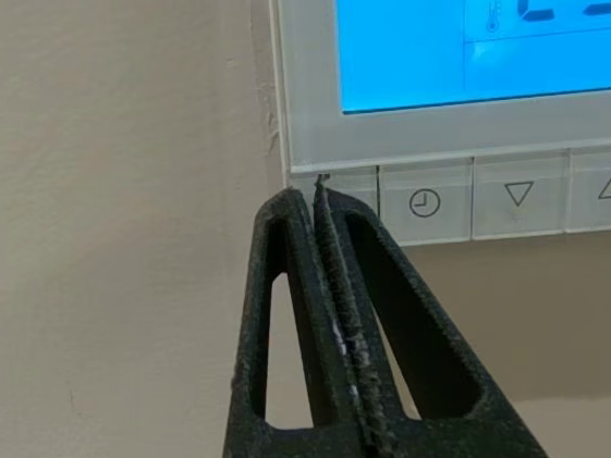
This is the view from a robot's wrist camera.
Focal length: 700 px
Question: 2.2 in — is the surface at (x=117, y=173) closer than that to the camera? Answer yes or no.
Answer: No.

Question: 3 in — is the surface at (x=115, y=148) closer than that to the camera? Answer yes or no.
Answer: No.

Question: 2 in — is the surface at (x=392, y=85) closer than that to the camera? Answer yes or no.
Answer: No.

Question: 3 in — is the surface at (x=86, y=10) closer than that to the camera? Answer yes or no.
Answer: No.

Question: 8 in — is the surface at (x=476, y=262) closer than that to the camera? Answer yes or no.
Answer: Yes.

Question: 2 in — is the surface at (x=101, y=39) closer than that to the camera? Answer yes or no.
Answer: No.

